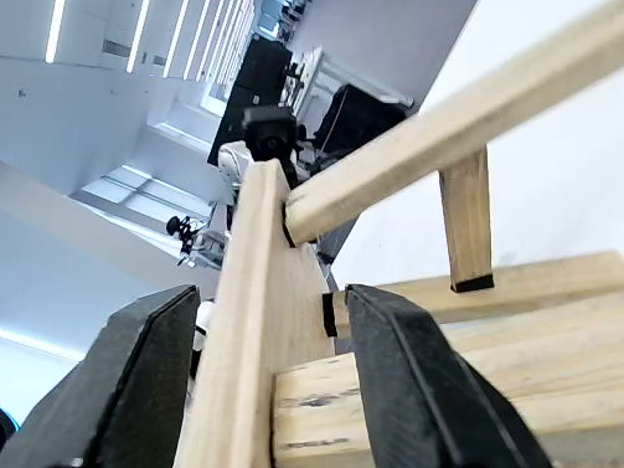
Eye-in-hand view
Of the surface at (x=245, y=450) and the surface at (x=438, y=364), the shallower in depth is the surface at (x=438, y=364).
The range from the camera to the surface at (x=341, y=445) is 9.3 centimeters.
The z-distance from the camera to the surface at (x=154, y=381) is 6.6 centimeters.
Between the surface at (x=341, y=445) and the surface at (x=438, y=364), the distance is 4.5 centimeters.
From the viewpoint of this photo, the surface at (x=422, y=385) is 6.1 centimeters away.
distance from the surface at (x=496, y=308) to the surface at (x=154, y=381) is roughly 24.2 centimeters
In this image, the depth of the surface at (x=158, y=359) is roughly 6.8 centimeters.
